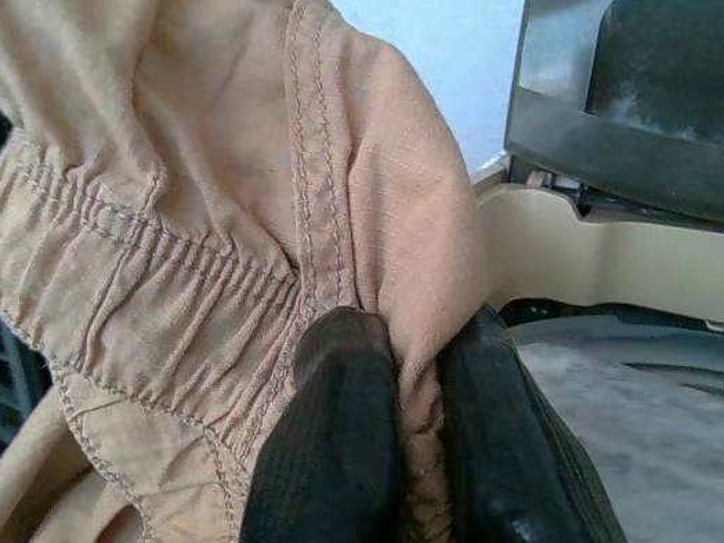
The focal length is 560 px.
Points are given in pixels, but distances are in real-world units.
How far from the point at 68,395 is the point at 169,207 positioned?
43mm

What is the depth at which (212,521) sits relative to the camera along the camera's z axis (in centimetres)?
10.7

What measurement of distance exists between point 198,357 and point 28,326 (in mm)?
32

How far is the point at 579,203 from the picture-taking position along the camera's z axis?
44.2cm

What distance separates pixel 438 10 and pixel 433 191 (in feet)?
1.815

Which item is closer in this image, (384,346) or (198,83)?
(384,346)

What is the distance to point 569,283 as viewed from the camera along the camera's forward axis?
0.436 metres

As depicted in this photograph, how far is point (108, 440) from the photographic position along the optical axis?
0.110 metres

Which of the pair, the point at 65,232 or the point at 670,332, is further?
the point at 670,332

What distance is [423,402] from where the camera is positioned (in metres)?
0.071

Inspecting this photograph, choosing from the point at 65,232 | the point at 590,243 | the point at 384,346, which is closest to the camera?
the point at 384,346

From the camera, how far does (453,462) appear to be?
0.064m

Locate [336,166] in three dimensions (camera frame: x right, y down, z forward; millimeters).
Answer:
(-4, -18, 98)

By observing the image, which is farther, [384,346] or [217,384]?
[217,384]

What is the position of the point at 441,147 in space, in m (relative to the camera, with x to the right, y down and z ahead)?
(0.013, -0.020, 0.090)

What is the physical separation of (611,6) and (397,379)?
0.423 metres

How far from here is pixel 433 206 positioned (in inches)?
3.45

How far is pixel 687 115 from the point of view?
0.393m

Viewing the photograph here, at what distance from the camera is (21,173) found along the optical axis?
0.339 ft

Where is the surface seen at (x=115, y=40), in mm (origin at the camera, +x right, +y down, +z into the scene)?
(-44, -41, 102)

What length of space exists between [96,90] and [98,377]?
53 mm

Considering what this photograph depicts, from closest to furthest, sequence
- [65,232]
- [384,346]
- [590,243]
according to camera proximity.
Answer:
[384,346] < [65,232] < [590,243]
